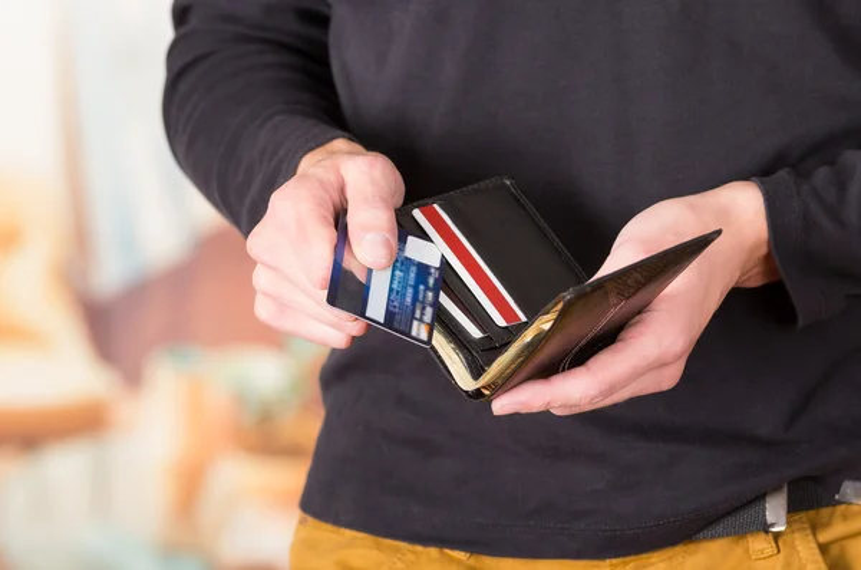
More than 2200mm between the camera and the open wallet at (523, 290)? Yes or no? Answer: No.
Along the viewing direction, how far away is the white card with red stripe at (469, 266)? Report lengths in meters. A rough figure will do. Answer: Around 1.07m.
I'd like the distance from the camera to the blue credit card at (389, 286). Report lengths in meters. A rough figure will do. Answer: Around 1.00m.
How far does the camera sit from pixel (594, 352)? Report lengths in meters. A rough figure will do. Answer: Around 1.02m.
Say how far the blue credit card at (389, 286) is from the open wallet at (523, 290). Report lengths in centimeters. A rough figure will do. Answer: Around 11cm.
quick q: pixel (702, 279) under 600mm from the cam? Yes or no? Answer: No.
